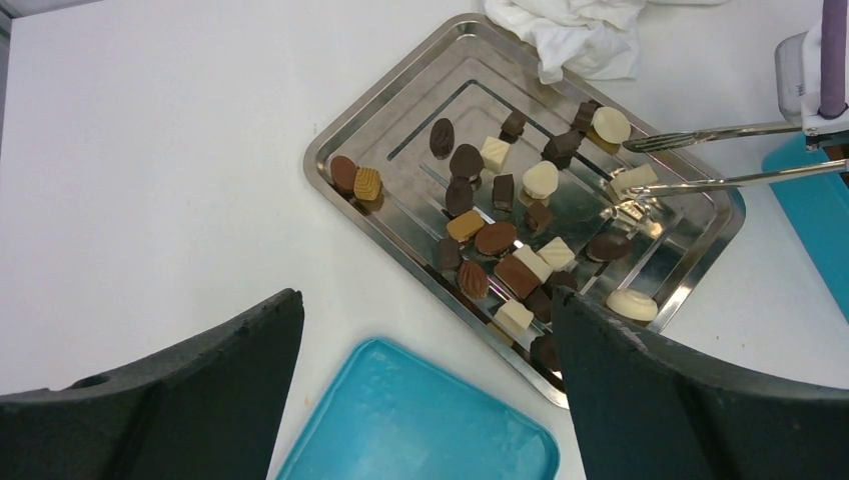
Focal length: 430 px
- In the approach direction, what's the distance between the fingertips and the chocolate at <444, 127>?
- about 10.4 inches
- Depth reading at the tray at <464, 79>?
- about 17.5 inches
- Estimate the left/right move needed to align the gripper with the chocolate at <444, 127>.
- 0.6 inches to the right
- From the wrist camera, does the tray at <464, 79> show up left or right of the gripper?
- right
